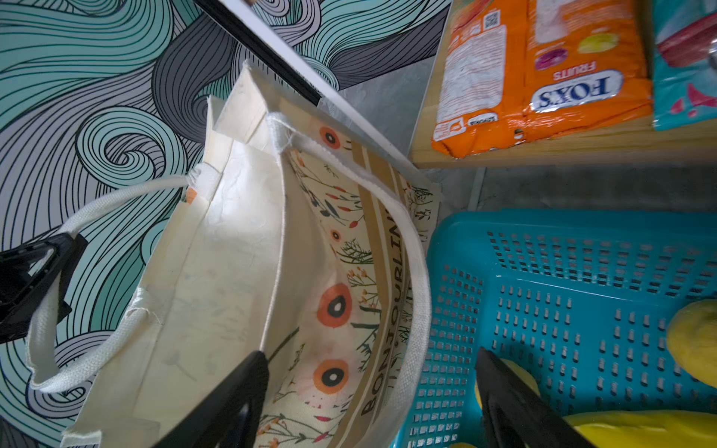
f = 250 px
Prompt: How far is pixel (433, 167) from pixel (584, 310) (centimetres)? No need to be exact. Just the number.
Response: 20

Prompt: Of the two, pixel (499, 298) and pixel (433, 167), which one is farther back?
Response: pixel (499, 298)

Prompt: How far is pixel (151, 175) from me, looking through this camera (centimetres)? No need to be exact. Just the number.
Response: 57

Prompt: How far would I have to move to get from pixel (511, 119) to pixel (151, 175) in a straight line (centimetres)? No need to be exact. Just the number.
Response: 71

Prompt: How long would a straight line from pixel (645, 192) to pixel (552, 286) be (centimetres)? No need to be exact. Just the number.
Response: 12

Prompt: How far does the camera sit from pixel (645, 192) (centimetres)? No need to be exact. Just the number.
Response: 25

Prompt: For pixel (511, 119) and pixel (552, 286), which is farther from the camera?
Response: pixel (552, 286)

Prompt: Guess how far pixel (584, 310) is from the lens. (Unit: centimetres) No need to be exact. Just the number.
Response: 25

